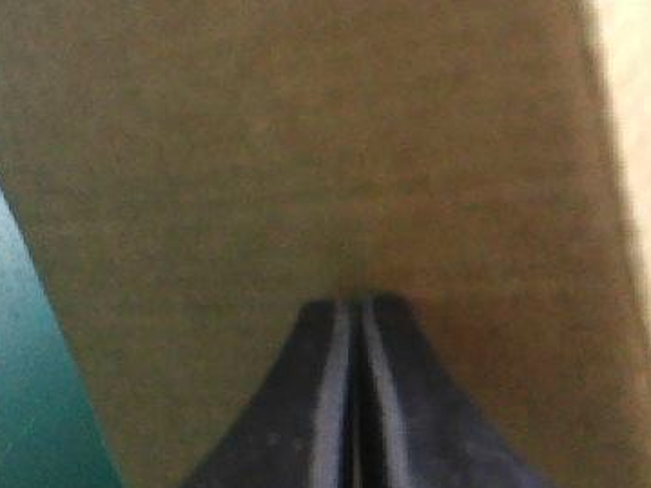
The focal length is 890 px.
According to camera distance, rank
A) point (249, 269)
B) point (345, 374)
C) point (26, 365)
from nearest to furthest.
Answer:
point (345, 374) < point (249, 269) < point (26, 365)

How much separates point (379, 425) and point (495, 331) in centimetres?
3.4

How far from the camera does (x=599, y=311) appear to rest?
11.1cm

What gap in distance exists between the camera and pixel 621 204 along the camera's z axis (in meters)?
0.104

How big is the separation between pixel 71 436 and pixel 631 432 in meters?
0.283

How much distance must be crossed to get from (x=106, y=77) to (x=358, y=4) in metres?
0.044

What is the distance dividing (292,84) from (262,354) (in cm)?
4.7

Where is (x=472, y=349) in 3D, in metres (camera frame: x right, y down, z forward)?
(0.020, 0.014, 0.123)

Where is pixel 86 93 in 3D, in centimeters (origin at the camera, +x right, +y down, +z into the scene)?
(-3.6, -2.2, 13.3)

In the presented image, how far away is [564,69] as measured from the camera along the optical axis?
0.319 ft

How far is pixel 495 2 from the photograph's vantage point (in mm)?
97

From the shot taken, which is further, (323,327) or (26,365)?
(26,365)

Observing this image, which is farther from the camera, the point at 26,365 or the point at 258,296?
the point at 26,365

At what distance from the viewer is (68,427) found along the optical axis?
0.363 m

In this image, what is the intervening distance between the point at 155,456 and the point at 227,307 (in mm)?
42

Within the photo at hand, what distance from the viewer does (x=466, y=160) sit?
0.109 meters

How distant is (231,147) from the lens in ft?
0.410

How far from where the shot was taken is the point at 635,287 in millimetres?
109

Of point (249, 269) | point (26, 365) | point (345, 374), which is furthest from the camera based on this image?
point (26, 365)

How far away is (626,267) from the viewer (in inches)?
4.24

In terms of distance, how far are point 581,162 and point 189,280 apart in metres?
0.066

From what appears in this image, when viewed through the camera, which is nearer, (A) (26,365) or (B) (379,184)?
(B) (379,184)

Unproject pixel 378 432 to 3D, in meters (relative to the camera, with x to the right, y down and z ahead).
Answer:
(0.005, 0.018, 0.092)
